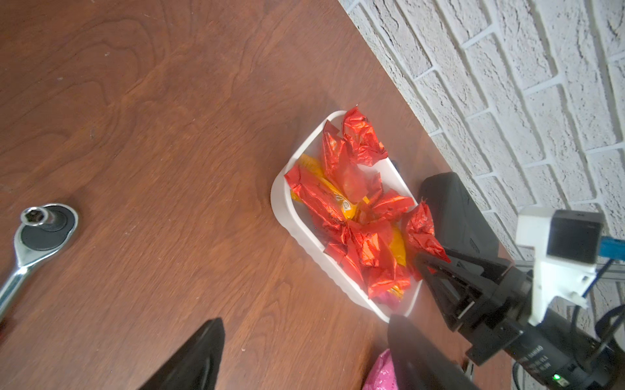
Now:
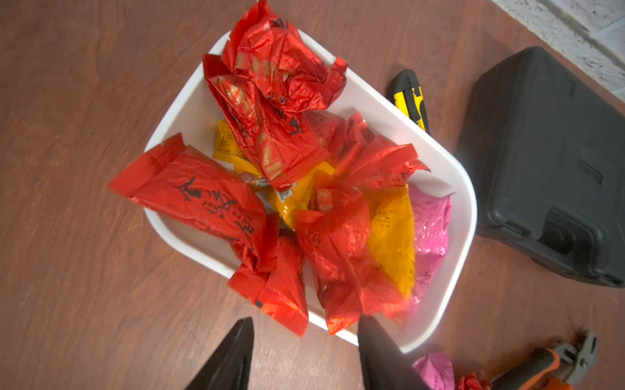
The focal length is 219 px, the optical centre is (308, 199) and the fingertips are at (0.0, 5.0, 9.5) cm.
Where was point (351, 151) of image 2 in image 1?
[376, 193]
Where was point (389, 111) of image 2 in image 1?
[397, 178]
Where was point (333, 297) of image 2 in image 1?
[370, 274]
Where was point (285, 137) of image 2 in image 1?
[354, 176]
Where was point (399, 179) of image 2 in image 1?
[398, 216]
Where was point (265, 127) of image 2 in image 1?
[348, 167]
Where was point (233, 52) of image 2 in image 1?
[342, 125]
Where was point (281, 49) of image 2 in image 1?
[366, 132]
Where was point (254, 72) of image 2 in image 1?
[352, 138]
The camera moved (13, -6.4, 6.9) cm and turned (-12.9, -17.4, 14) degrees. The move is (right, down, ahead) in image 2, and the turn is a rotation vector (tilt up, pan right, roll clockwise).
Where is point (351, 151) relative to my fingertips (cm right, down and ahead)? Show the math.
Same point in image 1: (376, 193)
Lens distortion: small
Without the rotation = (376, 193) rotated by (12.9, 17.4, -14) degrees = (453, 108)
Disparity in x = 453 - 351 = 102 px
Pixels from centre = 453 - 308 = 145 px
Depth = (focal length * move right - pixels from centre * move ahead) / disparity = (219 * 13 - 145 * 6.9) / 102 = (2847 - 1000.5) / 102 = 1846.5 / 102 = 18.1 cm
Right of the camera ≈ 3.5 cm
Down from the camera ≈ -3.7 cm
From the fingertips = (right, down, depth) - fingertips = (3.5, -3.7, 18.1) - (0.0, 5.0, 9.5) = (3.5, -8.7, 8.6) cm
Would closing now pinch that exact spot? no
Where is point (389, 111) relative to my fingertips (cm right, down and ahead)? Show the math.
Same point in image 1: (397, 178)
Lens distortion: small
Without the rotation = (397, 178) rotated by (12.9, 17.4, -14) degrees = (481, 79)
Disparity in x = 481 - 389 = 92 px
Pixels from centre = 481 - 308 = 173 px
Depth = (focal length * move right - pixels from centre * move ahead) / disparity = (219 * 13 - 173 * 6.9) / 92 = (2847 - 1193.7) / 92 = 1653.3 / 92 = 18.0 cm
Right of the camera ≈ 6.7 cm
Down from the camera ≈ -6.8 cm
From the fingertips = (right, down, depth) - fingertips = (6.7, -6.8, 18.0) - (0.0, 5.0, 9.5) = (6.7, -11.8, 8.5) cm
Would closing now pinch that exact spot? no
